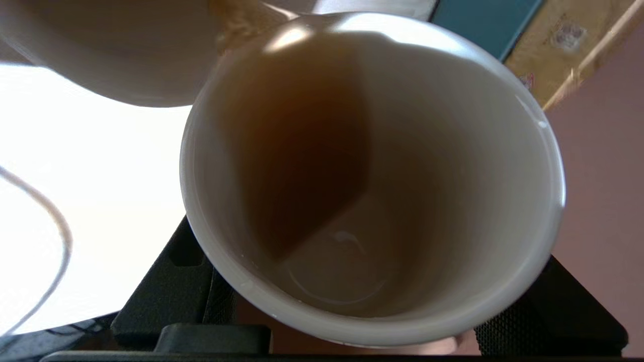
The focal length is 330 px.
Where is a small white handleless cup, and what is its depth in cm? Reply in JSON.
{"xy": [372, 181], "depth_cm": 13.7}
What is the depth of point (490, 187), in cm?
8.8
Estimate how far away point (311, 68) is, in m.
0.094
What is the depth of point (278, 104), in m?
0.098
